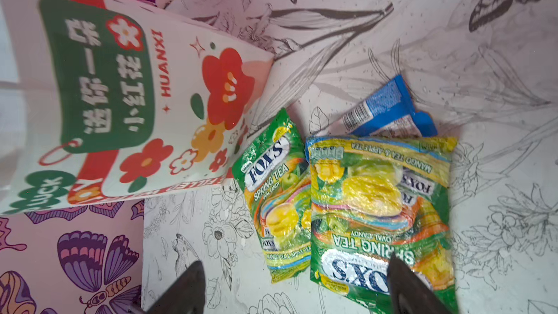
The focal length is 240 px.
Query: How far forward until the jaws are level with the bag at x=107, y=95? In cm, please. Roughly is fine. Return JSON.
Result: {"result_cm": 9}
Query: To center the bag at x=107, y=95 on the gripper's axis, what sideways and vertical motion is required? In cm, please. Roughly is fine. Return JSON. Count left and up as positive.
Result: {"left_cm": 12, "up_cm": 4}
